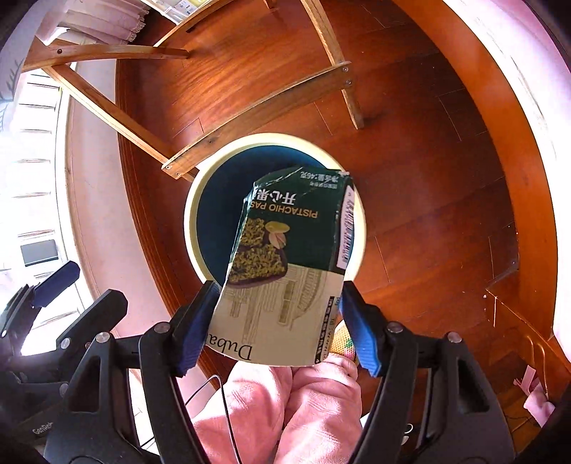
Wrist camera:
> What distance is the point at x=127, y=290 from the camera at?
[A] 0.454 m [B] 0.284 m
[A] 0.454 m
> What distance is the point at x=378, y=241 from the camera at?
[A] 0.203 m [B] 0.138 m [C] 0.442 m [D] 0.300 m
[C] 0.442 m
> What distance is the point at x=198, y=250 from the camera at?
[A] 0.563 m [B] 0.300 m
[B] 0.300 m
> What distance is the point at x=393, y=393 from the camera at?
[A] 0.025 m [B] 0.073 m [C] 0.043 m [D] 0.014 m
[C] 0.043 m
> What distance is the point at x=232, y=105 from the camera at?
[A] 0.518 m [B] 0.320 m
[A] 0.518 m
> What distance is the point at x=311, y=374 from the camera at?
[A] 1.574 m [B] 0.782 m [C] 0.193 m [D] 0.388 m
[D] 0.388 m
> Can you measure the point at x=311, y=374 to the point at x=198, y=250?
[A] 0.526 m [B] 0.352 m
[B] 0.352 m
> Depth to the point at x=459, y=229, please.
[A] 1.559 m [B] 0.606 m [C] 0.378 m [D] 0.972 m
[C] 0.378 m
